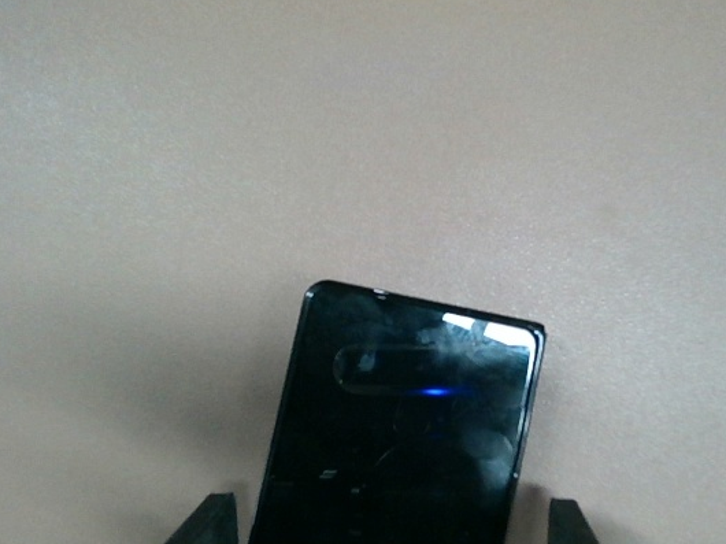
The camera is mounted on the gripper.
<question>Distance from the end of the fingers to the phone at (395, 465), please. Give it in inches.</question>
<answer>1.0 in</answer>
